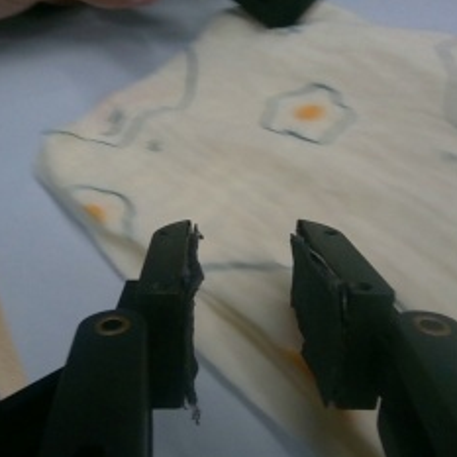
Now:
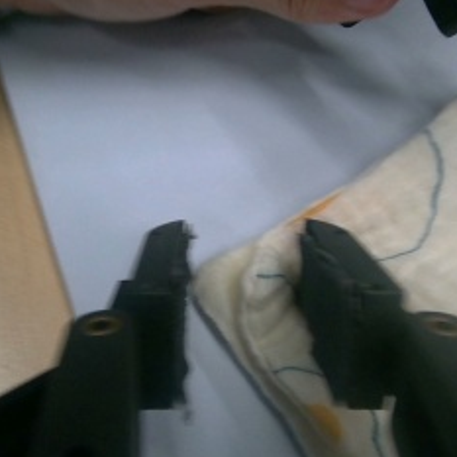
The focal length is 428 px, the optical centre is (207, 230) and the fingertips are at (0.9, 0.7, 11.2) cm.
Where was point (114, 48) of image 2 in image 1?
[0, 44]
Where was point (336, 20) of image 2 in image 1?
[133, 3]
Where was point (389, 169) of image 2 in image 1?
[163, 72]
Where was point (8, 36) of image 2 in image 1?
out of view
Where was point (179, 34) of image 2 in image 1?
[42, 26]
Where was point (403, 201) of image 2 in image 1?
[168, 88]
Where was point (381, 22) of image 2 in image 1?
out of view
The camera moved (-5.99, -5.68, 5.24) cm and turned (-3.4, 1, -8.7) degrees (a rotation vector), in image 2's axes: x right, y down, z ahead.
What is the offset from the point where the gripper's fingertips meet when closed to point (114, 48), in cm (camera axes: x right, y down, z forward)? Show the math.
Match in image 1: (0, 44)
Lens distortion: small
With the camera's turn undone = (0, 44) rotated by (3.4, -1, 8.7) degrees = (18, -20)
Disparity in x = 18 - 114 = -96 px
Pixels from centre = 18 - 207 = -189 px
Depth = (focal length × move right - pixels from centre × move ahead) / disparity = (428 × (-5.99) - (-189) × 5.24) / (-96) = (-2563.72 - (-990.36)) / (-96) = -1573.36 / (-96) = 16.4 cm
Right of the camera = (x - centre x) × depth / focal length = (114 - 207) × 16.4 / 428 = -3.6 cm
Down from the camera = (y - centre y) × depth / focal length = (48 - 230) × 16.4 / 428 = -7.0 cm
From the fingertips = (right, down, depth) - fingertips = (-3.6, -7.0, 16.4) - (0.9, 0.7, 11.2) = (-4.5, -7.7, 5.2) cm
If I closed now, would that point be between the fingertips? no
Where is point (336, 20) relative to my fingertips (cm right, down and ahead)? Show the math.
Match in image 1: (133, 3)
Lens distortion: small
With the camera's turn undone = (133, 3) rotated by (3.4, -1, 8.7) degrees = (161, -41)
Disparity in x = 161 - 336 = -175 px
Pixels from centre = 161 - 207 = -46 px
Depth = (focal length × move right - pixels from centre × move ahead) / disparity = (428 × (-5.99) - (-46) × 5.24) / (-175) = (-2563.72 - (-241.04)) / (-175) = -2322.68 / (-175) = 13.3 cm
Right of the camera = (x - centre x) × depth / focal length = (336 - 207) × 13.3 / 428 = 4.0 cm
Down from the camera = (y - centre y) × depth / focal length = (20 - 230) × 13.3 / 428 = -6.5 cm
From the fingertips = (right, down, depth) - fingertips = (4.0, -6.5, 13.3) - (0.9, 0.7, 11.2) = (3.1, -7.2, 2.1) cm
If I closed now, would that point be between the fingertips? no
